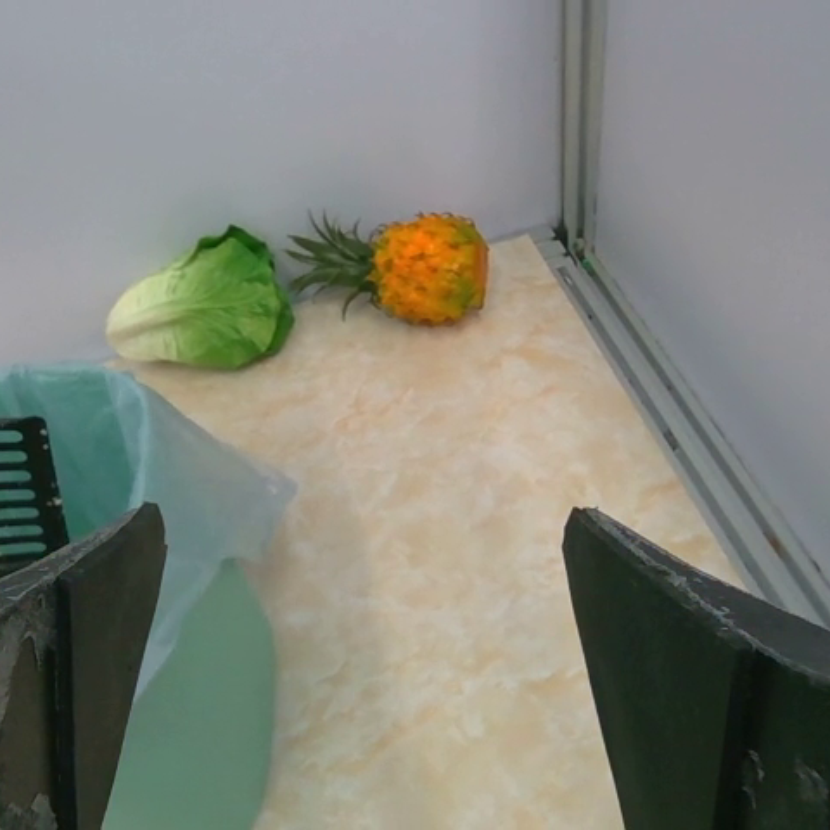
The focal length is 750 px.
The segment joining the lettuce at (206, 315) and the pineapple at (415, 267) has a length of 20 cm.
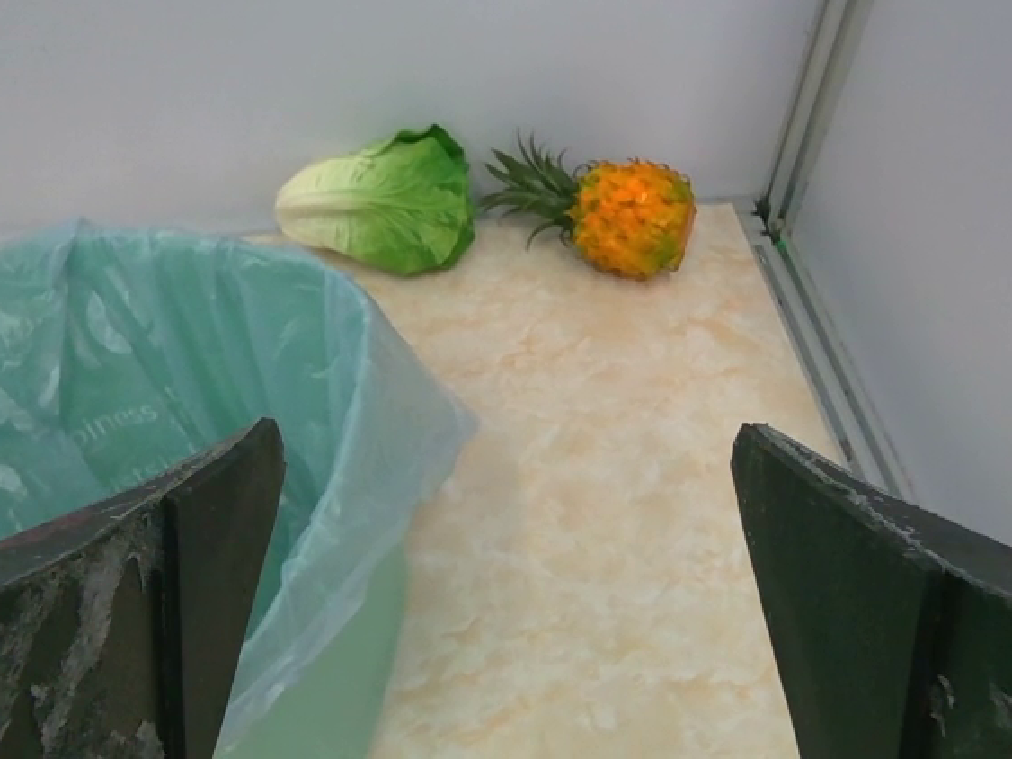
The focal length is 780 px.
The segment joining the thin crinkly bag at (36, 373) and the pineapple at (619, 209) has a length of 44 cm.
